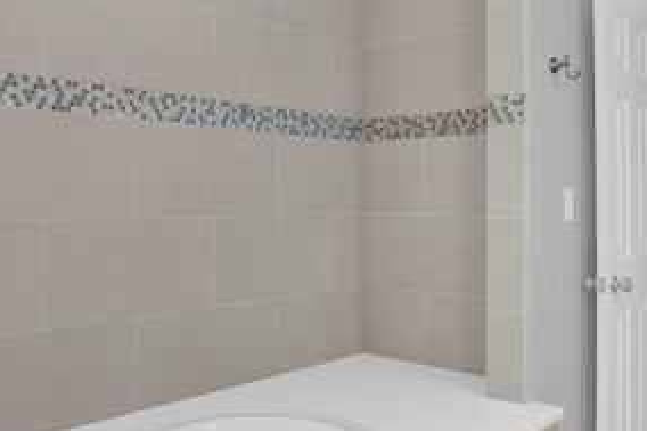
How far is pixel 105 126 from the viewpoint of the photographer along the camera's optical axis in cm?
219

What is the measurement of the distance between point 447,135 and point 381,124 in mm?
343

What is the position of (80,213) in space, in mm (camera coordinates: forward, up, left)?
(2125, 7, 726)

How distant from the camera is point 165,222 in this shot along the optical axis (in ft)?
7.78

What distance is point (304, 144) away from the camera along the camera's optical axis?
2.90 meters

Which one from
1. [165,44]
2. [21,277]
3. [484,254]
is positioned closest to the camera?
[21,277]

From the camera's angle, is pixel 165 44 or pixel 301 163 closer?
pixel 165 44

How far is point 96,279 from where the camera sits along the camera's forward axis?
7.13ft

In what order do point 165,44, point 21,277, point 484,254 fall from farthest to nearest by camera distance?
point 484,254
point 165,44
point 21,277

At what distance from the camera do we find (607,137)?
2.71m

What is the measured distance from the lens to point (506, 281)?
2.52 metres

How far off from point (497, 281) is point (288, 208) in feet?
2.75

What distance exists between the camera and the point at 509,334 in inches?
98.7

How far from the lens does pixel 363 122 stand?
3.19 meters

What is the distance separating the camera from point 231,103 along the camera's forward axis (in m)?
2.59

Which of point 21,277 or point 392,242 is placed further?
point 392,242

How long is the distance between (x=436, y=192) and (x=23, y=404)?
172cm

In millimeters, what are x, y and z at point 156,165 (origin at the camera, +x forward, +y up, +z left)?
(2337, 164, 549)

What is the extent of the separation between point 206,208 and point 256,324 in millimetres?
498

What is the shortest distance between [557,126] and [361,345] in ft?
4.07

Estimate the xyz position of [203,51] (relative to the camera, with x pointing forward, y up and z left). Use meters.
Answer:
(2.49, 0.57, 0.42)

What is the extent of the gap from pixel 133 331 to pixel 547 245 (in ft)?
4.82

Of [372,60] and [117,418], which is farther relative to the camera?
[372,60]
